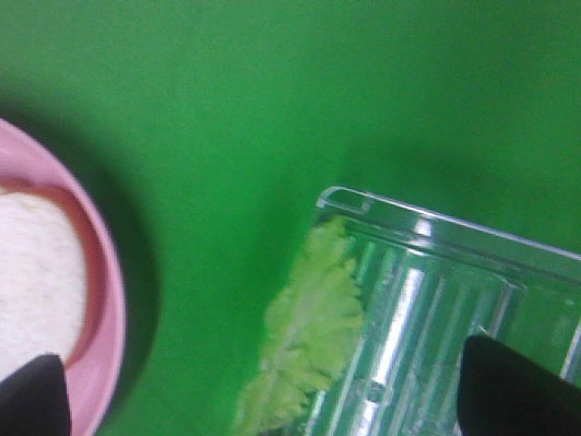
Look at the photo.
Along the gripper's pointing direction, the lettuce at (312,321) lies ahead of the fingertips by 140 mm.
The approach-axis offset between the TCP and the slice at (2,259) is 136 mm.
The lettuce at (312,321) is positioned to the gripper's right.
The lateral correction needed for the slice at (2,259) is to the left.
